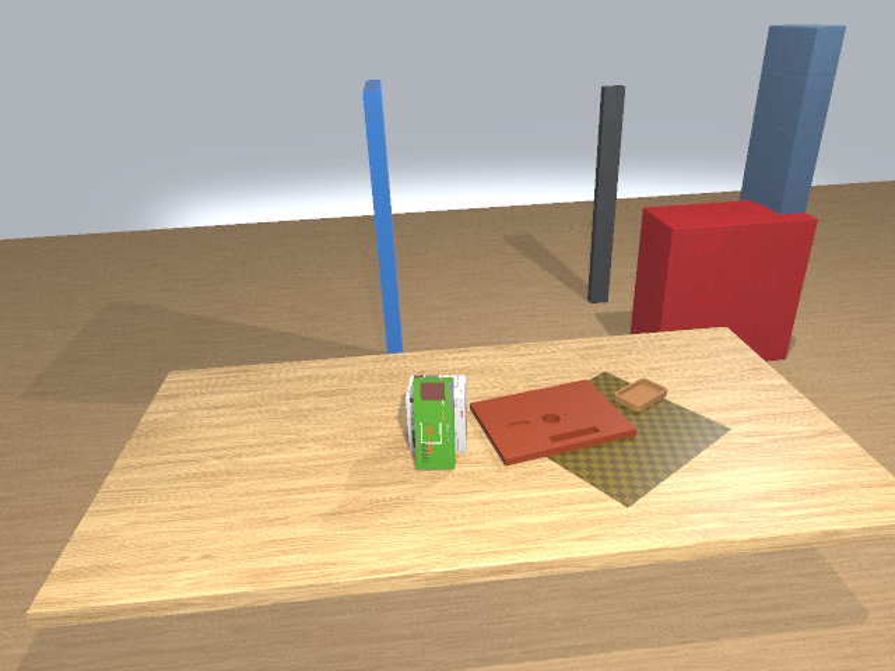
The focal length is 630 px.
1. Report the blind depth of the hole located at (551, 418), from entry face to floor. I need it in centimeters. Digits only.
1
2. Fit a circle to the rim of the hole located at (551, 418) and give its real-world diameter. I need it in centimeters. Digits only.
3
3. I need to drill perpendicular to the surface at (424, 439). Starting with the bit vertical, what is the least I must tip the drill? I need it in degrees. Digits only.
76
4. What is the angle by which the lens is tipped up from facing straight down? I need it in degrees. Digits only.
63
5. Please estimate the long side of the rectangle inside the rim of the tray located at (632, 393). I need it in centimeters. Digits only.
7
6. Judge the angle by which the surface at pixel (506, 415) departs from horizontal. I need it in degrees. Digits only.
1
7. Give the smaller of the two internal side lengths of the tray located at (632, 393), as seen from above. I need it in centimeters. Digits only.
4
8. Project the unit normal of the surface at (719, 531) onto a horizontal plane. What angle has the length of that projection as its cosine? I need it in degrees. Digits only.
89
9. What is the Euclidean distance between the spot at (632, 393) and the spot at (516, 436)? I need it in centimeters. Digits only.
24
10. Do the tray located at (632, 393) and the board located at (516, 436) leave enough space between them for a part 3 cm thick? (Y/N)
N
